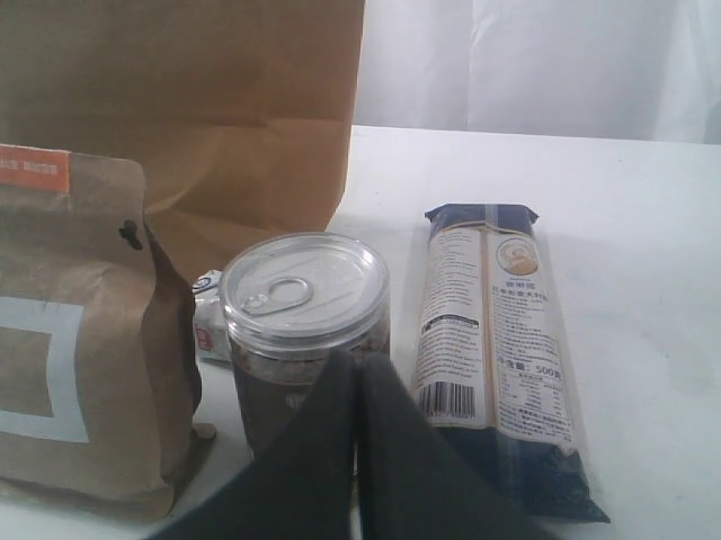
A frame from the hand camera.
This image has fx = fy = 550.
quick q: the spot at pixel (x=335, y=447) under 10 cm from the cam? (Y/N)
Answer: Y.
What distance is the spot at pixel (x=568, y=152) from the camera at?
Answer: I'd estimate 67.2 cm.
For the spot at pixel (x=517, y=70) and the spot at pixel (x=410, y=465), whose distance to the camera is larger?
Answer: The spot at pixel (x=517, y=70) is more distant.
distance from camera to the spot at pixel (x=55, y=280)?
Answer: Depth: 24.8 cm.
How far is the spot at pixel (x=145, y=227) from where the picture was taken?
Answer: Close to 24.3 cm.
Could you estimate how far the spot at pixel (x=582, y=207) is from the camera?
Answer: Roughly 55.4 cm.
Please determine how far apart the spot at pixel (x=335, y=447) and the spot at pixel (x=145, y=227) are.
Answer: About 19.0 cm, straight-line.
If you measured straight from the spot at pixel (x=410, y=465) to the spot at pixel (x=582, y=207) with a ruler, what would you get?
Answer: Straight line: 52.9 cm.
